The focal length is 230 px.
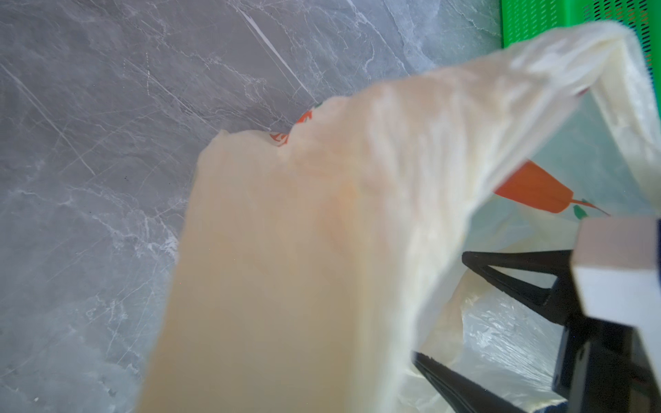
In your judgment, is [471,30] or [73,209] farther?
[471,30]

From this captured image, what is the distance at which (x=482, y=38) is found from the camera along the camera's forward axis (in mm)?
378

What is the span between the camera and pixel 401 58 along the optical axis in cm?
32.8

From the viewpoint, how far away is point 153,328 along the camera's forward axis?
22.5 cm

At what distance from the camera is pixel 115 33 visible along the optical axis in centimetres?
22.7

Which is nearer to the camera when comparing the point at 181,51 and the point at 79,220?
the point at 79,220

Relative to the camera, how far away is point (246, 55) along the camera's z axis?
0.866 feet

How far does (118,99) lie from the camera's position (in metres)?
0.225

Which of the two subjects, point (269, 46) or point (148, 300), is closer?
point (148, 300)

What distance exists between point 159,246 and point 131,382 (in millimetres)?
120

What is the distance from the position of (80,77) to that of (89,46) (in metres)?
0.030

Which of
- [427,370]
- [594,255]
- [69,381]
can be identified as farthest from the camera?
[69,381]

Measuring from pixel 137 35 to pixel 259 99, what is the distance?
0.419ft

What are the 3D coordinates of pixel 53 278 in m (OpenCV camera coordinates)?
(-0.239, 0.063, 0.205)

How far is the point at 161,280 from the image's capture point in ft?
0.753

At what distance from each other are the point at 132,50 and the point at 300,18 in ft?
0.610

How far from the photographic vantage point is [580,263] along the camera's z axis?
92mm

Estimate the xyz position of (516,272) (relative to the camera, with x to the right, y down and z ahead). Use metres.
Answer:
(0.168, 0.057, 0.200)

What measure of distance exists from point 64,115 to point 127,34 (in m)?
0.094

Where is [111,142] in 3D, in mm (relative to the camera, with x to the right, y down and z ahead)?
(-203, -53, 222)

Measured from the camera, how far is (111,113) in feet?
0.732

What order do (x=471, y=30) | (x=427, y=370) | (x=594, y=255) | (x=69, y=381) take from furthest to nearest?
(x=471, y=30) > (x=69, y=381) > (x=427, y=370) > (x=594, y=255)

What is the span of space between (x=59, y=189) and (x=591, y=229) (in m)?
0.369
